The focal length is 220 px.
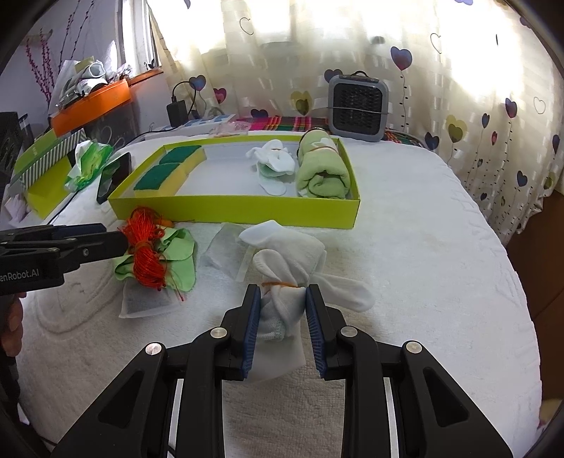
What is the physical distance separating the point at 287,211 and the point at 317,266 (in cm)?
6.9

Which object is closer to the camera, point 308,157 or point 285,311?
point 285,311

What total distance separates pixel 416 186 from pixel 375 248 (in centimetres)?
14.7

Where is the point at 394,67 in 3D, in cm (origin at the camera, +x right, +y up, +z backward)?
(27.4, 40.6, -34.7)

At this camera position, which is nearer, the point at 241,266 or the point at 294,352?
the point at 294,352

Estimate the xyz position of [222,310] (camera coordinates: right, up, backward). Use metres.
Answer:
(-0.041, -0.052, -0.144)

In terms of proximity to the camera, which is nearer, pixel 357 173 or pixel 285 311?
pixel 285 311

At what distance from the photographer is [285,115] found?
504 millimetres

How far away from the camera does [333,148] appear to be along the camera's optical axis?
0.22 metres

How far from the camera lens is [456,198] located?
0.764 feet

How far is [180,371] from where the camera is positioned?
61 millimetres

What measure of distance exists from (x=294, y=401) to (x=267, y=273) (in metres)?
0.08

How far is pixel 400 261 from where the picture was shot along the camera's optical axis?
0.543 feet

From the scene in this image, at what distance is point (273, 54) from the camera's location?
1.253 feet

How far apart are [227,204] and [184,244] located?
5.1 cm

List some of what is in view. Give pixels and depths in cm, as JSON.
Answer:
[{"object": "green tray", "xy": [247, 211], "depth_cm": 18.8}]

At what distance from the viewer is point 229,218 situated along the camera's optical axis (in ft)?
0.65

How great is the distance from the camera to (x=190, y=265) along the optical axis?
166 mm
